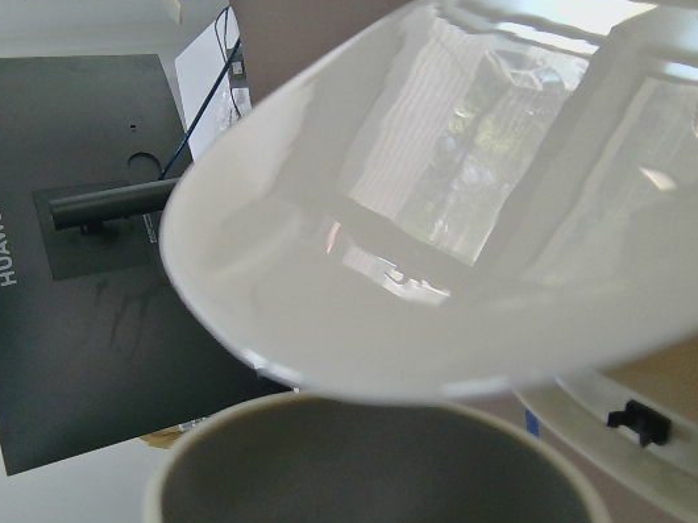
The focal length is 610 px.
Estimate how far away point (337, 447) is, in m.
0.15
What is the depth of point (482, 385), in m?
0.19
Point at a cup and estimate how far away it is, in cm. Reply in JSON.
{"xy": [304, 507], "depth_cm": 14.8}
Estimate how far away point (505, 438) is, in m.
0.13
